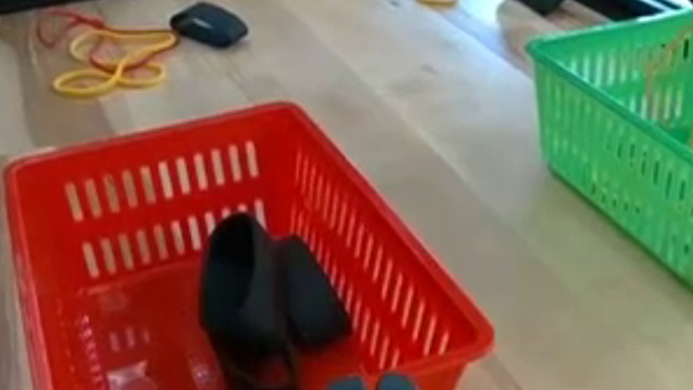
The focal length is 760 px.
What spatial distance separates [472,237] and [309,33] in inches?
9.47

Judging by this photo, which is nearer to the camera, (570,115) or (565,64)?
(570,115)

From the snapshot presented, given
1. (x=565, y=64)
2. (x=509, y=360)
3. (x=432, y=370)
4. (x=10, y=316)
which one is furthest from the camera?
(x=565, y=64)

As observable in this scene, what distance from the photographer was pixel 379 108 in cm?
42.4

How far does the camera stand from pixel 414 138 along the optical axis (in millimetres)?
396

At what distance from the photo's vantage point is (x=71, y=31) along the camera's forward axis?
20.89 inches

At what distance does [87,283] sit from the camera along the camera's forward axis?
0.950ft

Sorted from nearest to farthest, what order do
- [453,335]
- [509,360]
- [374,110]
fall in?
1. [453,335]
2. [509,360]
3. [374,110]

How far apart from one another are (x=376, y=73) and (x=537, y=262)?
19.1 centimetres

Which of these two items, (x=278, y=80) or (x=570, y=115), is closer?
(x=570, y=115)

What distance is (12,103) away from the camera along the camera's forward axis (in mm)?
440

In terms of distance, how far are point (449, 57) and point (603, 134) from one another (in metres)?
0.181

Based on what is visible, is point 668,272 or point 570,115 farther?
point 570,115

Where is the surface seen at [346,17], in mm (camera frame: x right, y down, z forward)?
(-1, -121, 539)

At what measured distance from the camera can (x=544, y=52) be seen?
1.136 ft

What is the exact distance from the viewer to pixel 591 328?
27.8 cm

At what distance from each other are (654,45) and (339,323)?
21.6 centimetres

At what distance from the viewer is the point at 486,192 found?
35.3cm

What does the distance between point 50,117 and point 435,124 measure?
0.700ft

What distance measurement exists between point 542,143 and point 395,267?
6.23 inches

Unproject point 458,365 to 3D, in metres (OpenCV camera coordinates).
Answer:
(0.028, 0.043, 0.189)

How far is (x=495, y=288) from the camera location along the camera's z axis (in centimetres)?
29.7

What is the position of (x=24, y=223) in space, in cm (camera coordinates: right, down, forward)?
(-10.4, 0.9, 24.0)
